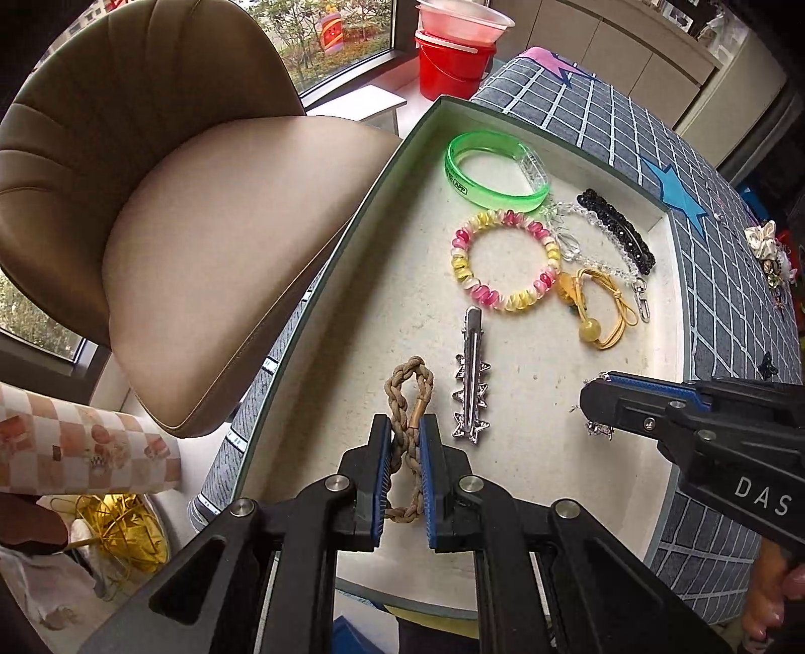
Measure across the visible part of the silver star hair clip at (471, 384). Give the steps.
Actual size: about 6.5 cm
Edge pixels: (471, 307), (471, 441)
Size in the image = 441 - 307 = 134 px
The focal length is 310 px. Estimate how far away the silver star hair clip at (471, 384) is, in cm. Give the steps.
Distance from the camera = focal length * actual size / size in the image = 310 * 6.5 / 134 = 15.0 cm
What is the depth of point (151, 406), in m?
0.249
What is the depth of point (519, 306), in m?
0.159
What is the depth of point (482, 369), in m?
0.149
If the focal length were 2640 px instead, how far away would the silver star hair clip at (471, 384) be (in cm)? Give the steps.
Distance from the camera = focal length * actual size / size in the image = 2640 * 6.5 / 134 = 128.1 cm
